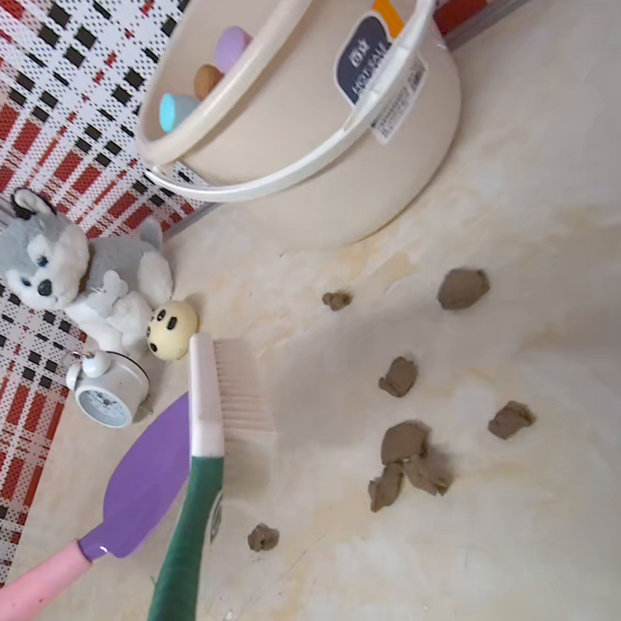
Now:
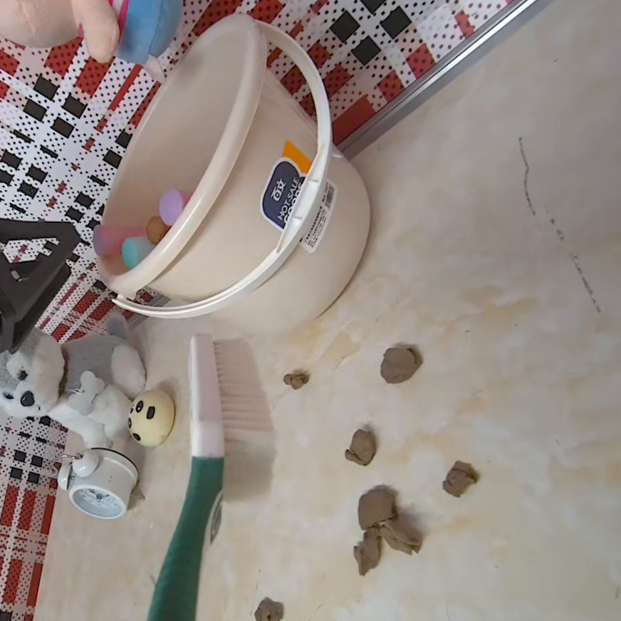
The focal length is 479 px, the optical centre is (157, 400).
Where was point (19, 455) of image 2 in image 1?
[34, 356]
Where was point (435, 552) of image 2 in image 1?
[464, 496]
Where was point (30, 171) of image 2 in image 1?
[78, 33]
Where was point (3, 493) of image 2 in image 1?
[13, 391]
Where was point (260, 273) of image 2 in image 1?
[318, 155]
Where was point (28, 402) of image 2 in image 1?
[45, 291]
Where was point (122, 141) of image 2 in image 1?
[183, 5]
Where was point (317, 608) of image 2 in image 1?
[316, 539]
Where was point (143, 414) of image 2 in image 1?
[164, 324]
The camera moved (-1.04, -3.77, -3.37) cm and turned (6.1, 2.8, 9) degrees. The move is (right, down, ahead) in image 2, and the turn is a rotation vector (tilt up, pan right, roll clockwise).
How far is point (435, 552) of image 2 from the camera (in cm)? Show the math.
Same point in image 1: (464, 496)
Lens distortion: small, but non-square pixels can throw off triangulation
Estimated depth ≈ 30.5 cm
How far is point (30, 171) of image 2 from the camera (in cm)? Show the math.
Same point in image 1: (78, 33)
Lens distortion: small, but non-square pixels can throw off triangulation
Estimated depth ≈ 61.2 cm
